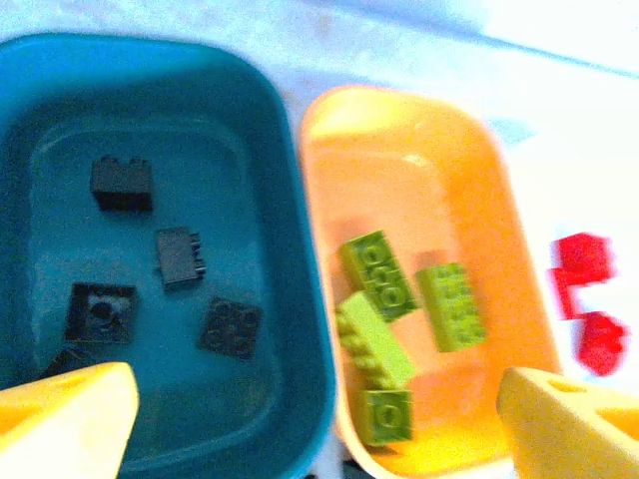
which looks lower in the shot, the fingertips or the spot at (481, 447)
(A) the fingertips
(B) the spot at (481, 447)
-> (B) the spot at (481, 447)
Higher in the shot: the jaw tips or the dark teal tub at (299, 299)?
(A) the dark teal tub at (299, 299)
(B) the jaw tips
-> (A) the dark teal tub at (299, 299)
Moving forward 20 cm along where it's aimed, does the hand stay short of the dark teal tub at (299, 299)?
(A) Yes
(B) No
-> (B) No
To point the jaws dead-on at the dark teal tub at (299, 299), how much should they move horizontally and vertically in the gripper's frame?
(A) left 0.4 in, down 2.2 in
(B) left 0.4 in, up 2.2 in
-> (A) left 0.4 in, down 2.2 in
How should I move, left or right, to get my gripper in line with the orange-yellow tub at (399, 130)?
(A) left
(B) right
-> (B) right
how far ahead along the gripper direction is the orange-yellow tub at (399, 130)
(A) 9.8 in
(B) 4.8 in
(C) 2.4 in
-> (A) 9.8 in
